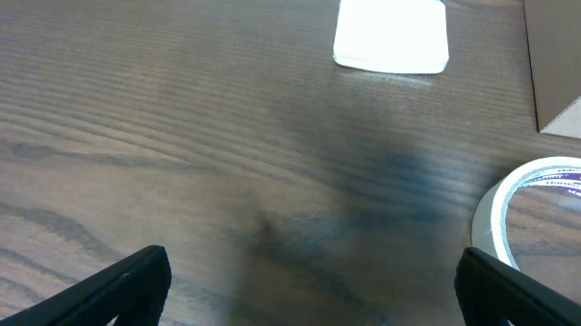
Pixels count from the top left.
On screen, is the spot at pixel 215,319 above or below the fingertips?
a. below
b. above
a.
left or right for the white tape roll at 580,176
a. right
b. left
a.
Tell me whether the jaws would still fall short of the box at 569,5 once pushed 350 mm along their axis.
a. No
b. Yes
a.
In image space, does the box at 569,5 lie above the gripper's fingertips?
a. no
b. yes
b.
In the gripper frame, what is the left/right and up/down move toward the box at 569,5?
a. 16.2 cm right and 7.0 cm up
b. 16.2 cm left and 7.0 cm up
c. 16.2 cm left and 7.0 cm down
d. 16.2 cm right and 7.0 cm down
a.
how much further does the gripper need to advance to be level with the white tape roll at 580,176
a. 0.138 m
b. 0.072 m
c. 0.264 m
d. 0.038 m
b.
